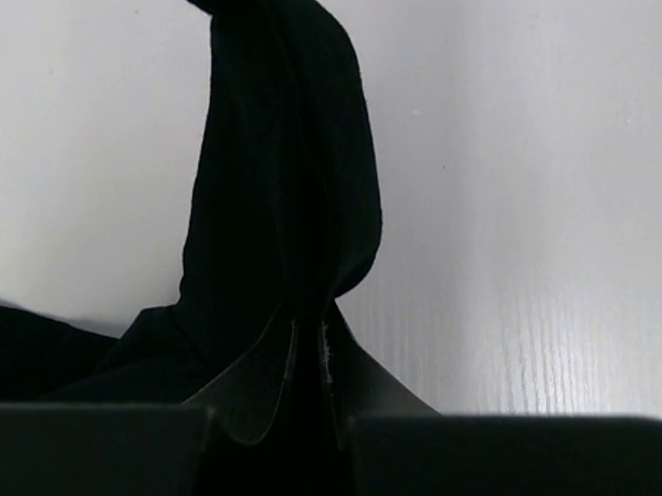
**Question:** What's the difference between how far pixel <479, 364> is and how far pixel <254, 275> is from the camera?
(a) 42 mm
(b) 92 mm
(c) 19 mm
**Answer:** a

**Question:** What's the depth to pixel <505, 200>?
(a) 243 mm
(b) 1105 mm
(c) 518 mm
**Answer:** a

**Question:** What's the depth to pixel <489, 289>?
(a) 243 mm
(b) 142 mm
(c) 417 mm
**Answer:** a

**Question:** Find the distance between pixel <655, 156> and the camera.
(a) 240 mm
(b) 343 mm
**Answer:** a

